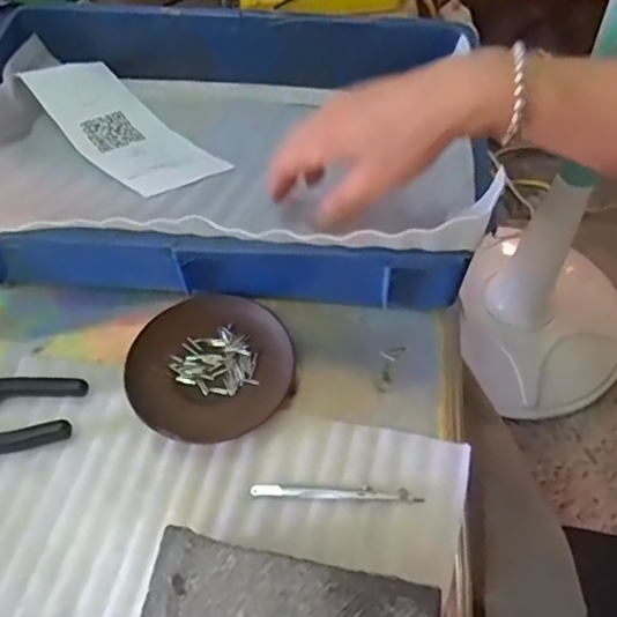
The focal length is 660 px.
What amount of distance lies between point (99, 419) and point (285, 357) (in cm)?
13.6

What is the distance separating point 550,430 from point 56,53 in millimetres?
856

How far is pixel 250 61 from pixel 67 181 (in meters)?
0.23

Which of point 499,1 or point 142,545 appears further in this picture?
point 499,1

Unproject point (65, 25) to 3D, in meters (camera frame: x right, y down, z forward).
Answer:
(-0.234, -0.271, 0.631)

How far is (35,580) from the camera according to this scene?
40.3 cm

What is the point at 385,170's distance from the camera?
386mm

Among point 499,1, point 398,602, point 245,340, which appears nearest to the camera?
point 398,602

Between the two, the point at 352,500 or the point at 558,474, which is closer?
the point at 352,500

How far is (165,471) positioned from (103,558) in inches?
2.49

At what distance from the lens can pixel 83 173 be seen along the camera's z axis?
545 millimetres

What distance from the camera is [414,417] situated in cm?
45.5

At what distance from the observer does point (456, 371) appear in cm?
48.7

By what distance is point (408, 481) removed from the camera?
42.4 centimetres

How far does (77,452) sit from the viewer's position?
0.45 metres

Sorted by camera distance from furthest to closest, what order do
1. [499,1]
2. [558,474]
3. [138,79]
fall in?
[499,1], [558,474], [138,79]

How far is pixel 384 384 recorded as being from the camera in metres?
0.47

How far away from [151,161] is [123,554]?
1.048ft

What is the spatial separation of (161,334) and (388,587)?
9.70 inches

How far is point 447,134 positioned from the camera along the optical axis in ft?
1.19

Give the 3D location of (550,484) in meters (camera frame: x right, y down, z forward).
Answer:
(0.361, 0.263, 0.980)

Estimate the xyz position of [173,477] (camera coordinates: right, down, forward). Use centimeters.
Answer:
(-8.8, 11.1, 42.9)

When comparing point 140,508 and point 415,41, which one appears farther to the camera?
point 415,41
